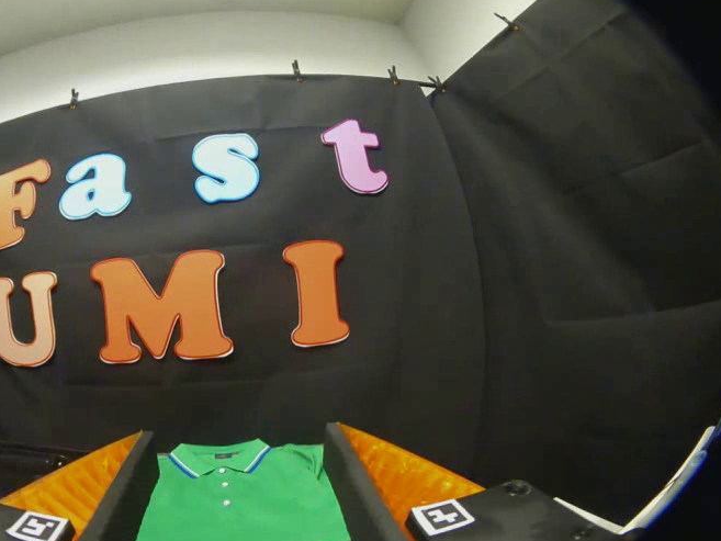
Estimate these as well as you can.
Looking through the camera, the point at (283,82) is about 110 cm away.
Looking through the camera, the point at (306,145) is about 106 cm away.
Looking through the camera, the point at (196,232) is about 89 cm away.
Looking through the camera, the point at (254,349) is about 89 cm away.
